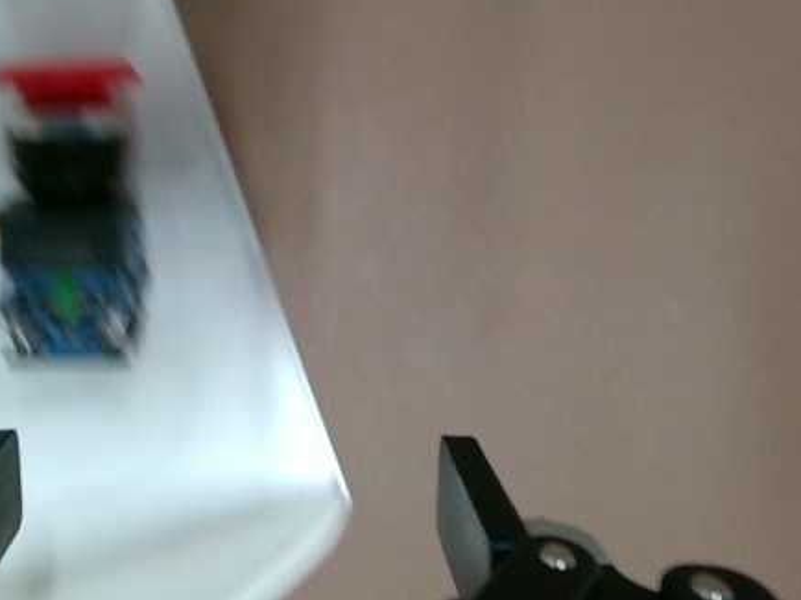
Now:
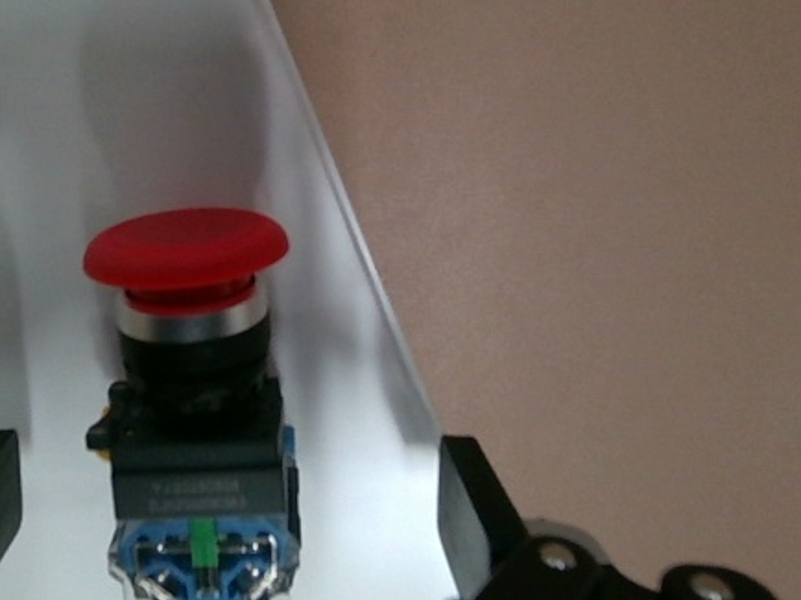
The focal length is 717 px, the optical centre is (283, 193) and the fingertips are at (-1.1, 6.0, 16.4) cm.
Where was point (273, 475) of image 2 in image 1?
[117, 242]
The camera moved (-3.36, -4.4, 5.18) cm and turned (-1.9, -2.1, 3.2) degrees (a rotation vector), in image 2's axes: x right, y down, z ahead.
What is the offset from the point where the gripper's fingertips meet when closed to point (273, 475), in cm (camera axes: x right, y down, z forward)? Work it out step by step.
In image 1: (117, 242)
Lens distortion: small
With the camera's turn undone = (117, 242) rotated by (1.9, 2.1, -3.2) degrees = (147, 226)
Disparity in y = 226 - 475 = -249 px
Pixels from centre = 226 - 193 = 33 px
Depth = (focal length × move down - pixels from centre × move ahead) / disparity = (717 × (-4.4) - 33 × 5.18) / (-249) = (-3154.8 - 170.94) / (-249) = -3325.74 / (-249) = 13.4 cm
Right of the camera = (x - centre x) × depth / focal length = (273 - 283) × 13.4 / 717 = -0.2 cm
Down from the camera = (y - centre y) × depth / focal length = (475 - 193) × 13.4 / 717 = 5.3 cm
Offset = (right, down, depth) - fingertips = (-0.2, 5.3, 13.4) - (-1.1, 6.0, 16.4) = (0.9, -0.7, -3.0) cm
If I closed now, would that point be between the fingertips? maybe
